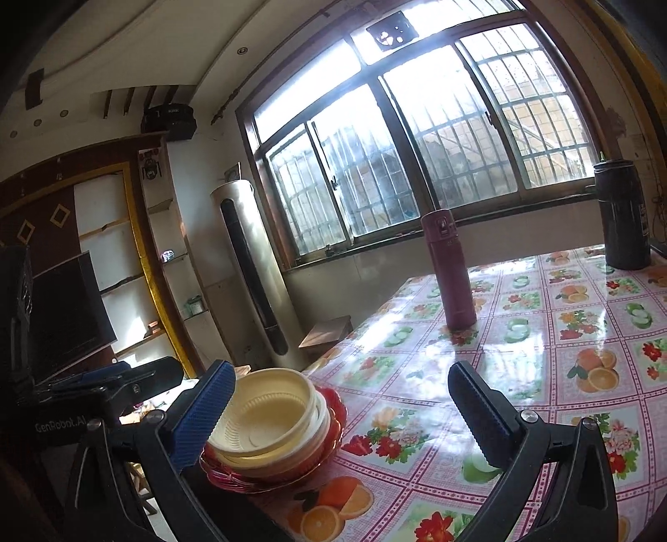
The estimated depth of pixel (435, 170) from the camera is 4.8 ft.
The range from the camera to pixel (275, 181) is 7.2 ft.
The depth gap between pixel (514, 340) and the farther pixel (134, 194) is 3.7 ft.
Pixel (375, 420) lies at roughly 1.0 ft from the camera.
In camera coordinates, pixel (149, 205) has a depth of 5.2 ft.
